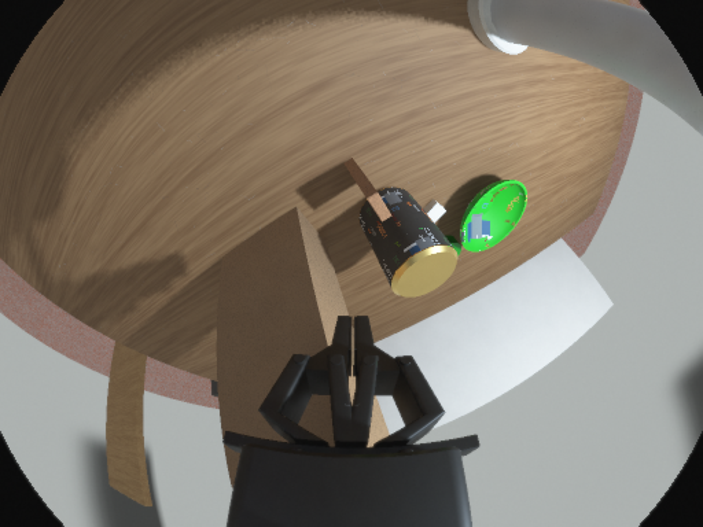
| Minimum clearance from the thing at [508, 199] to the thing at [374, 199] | 139 mm |
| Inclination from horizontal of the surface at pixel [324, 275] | 90 degrees |
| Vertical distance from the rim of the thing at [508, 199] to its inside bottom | 36 mm |
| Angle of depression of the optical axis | 40 degrees |
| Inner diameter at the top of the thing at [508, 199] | 127 mm |
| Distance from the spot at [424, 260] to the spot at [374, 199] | 69 mm |
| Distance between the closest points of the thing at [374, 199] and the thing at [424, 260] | 21 mm |
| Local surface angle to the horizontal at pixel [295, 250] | 90 degrees |
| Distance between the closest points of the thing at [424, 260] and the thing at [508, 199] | 64 mm |
